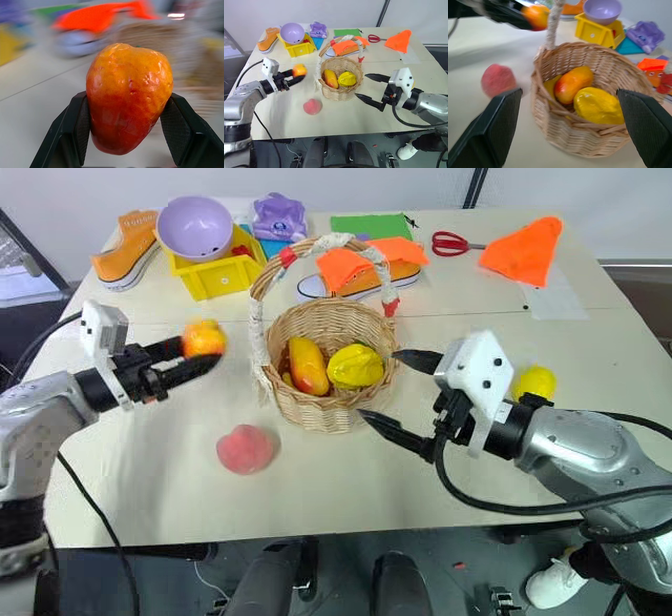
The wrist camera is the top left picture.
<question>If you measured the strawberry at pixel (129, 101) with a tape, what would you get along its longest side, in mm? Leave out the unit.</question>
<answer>66</answer>
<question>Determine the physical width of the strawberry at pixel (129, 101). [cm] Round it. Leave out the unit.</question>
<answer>5</answer>
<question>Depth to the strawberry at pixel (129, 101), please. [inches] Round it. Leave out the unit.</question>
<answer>3</answer>
